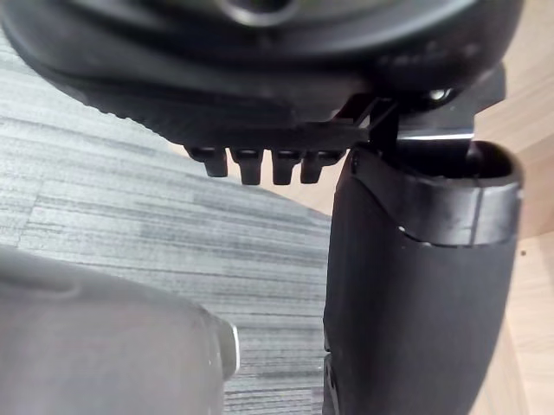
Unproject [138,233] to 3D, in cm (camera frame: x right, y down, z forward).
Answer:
(-26.3, 2.2, 46.0)

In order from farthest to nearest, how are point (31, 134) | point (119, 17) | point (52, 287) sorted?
point (31, 134), point (52, 287), point (119, 17)

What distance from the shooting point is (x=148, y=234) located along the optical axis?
46.5cm

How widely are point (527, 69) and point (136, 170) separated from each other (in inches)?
22.85

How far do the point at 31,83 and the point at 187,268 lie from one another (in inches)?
18.18

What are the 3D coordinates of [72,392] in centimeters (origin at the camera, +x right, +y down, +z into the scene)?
(-6.2, 4.9, 7.4)

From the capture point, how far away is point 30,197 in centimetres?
42.0

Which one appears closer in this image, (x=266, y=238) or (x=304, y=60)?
(x=304, y=60)

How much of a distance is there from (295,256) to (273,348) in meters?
0.182

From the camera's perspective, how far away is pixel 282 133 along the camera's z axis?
3.46 inches

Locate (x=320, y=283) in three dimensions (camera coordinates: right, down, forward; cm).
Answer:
(7.1, 13.2, 55.5)

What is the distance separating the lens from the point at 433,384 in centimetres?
4.9

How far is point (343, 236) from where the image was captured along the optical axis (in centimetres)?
6.3

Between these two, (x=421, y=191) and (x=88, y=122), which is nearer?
(x=421, y=191)

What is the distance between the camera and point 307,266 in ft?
1.832

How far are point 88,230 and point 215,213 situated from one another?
0.679 ft

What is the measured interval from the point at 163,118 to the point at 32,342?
0.244 feet

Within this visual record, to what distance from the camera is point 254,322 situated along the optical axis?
0.477 m

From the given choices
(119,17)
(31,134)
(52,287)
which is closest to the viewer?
(119,17)

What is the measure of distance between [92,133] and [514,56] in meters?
0.635

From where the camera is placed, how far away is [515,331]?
1.934ft

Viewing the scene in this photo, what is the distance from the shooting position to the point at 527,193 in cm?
39.4
